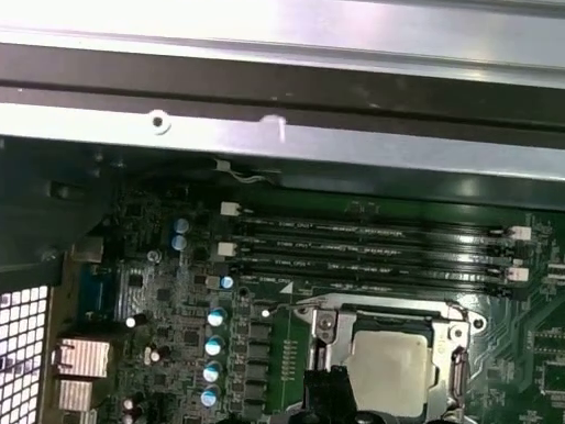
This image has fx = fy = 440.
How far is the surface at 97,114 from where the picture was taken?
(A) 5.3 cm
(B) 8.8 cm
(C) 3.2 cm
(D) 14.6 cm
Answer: (B)
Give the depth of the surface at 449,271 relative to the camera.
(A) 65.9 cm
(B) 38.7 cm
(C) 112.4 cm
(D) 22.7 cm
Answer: (D)
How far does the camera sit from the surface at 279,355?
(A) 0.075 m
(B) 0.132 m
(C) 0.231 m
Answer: (C)
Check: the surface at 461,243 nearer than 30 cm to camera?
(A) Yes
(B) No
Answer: (A)
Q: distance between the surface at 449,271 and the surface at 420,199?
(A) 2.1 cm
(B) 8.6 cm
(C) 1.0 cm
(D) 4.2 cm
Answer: (D)
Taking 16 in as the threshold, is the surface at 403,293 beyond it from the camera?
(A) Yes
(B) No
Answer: (B)
